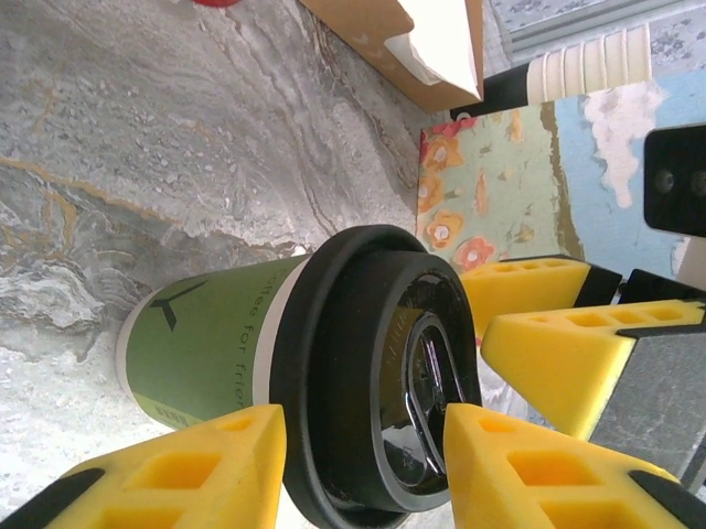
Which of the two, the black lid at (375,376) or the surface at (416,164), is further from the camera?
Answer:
the surface at (416,164)
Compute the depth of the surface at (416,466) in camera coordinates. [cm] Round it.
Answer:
12cm
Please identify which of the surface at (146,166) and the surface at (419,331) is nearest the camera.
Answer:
the surface at (419,331)
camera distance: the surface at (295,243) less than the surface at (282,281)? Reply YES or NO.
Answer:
NO
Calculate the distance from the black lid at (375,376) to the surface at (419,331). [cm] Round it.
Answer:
3cm
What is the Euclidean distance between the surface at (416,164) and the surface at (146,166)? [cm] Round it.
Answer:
28cm
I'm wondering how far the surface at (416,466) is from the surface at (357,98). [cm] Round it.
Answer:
29cm
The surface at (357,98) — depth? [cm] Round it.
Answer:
34cm
